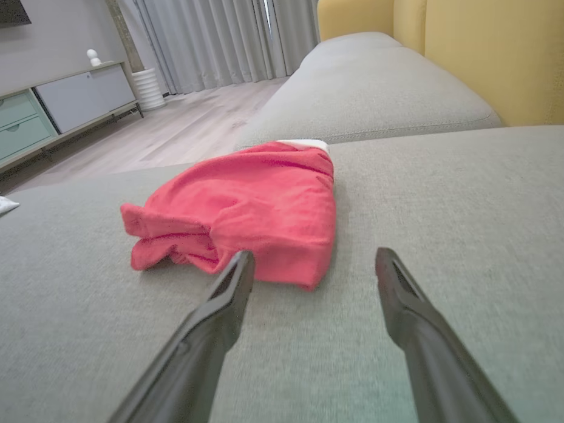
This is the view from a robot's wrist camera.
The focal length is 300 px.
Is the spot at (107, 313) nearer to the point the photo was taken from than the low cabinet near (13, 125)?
Yes.
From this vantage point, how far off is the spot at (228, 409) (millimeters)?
About 149 mm.
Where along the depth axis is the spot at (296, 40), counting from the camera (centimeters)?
About 343.8 cm.
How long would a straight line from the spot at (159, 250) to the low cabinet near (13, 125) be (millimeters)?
About 2397 mm.
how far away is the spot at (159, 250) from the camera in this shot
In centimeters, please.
About 22.5 cm.
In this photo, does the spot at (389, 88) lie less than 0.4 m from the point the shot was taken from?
No.
